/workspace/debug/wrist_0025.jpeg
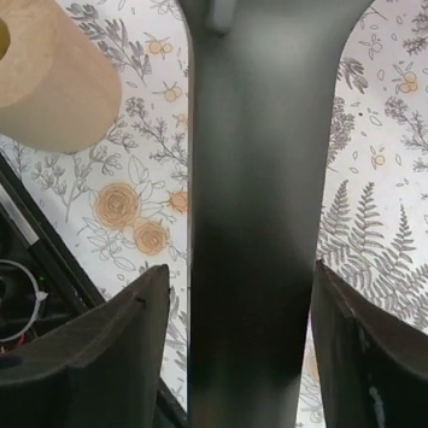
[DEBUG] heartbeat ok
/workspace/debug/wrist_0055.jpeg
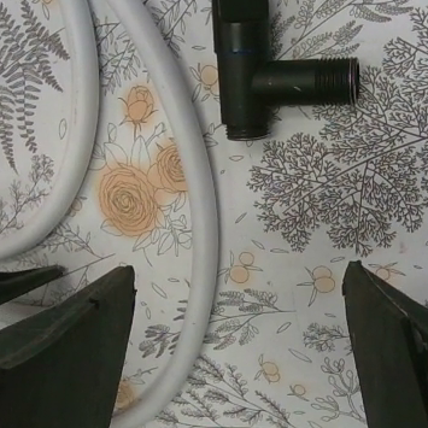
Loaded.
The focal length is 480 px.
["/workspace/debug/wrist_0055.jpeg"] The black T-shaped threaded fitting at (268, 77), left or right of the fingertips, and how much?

1.1 cm right

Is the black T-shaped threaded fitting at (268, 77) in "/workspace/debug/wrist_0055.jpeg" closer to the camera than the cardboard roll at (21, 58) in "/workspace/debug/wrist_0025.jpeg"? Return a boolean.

true

